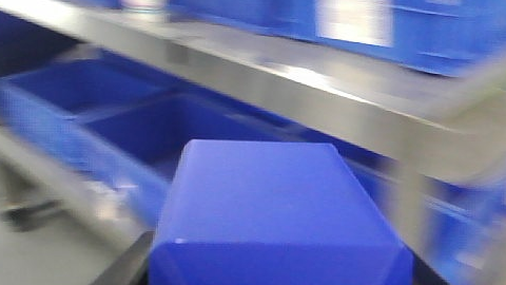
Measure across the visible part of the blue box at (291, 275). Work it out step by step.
Actual span: about 4.6 cm
Endpoints: (149, 275), (411, 275)
Span in pixels = 411 - 149 = 262 px
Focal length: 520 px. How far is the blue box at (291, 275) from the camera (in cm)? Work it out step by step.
Depth = focal length * actual span / span in pixels = 520 * 4.6 / 262 = 9.1 cm
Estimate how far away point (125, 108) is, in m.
1.521
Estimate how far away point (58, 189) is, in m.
1.484
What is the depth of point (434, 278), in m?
0.101
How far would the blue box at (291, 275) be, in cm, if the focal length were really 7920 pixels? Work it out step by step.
Depth = focal length * actual span / span in pixels = 7920 * 4.6 / 262 = 139.1 cm
